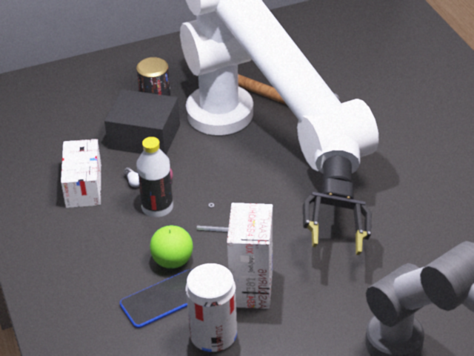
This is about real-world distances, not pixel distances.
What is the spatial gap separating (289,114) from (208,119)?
7.30 inches

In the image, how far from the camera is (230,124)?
7.367 ft

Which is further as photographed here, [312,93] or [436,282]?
[312,93]

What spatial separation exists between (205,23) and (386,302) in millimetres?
703

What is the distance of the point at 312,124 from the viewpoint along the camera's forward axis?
6.563 feet

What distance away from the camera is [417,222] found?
2.05 m

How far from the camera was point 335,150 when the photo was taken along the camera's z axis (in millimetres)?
1983

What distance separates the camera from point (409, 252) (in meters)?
2.00

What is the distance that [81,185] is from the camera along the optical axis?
6.800 feet

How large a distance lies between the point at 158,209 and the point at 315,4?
0.81 metres

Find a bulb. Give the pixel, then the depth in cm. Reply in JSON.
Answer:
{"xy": [132, 177], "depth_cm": 213.2}

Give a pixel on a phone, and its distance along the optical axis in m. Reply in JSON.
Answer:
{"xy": [157, 300], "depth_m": 1.913}

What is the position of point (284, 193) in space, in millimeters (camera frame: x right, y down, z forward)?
(95, 32, 2124)

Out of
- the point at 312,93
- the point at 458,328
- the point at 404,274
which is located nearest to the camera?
the point at 404,274

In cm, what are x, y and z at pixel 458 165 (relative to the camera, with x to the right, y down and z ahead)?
(44.9, -2.5, 217.3)

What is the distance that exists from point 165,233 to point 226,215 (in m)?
0.17

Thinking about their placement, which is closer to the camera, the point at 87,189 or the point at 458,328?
the point at 458,328

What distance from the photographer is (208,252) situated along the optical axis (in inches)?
79.12

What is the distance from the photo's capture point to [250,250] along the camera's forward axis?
71.09 inches
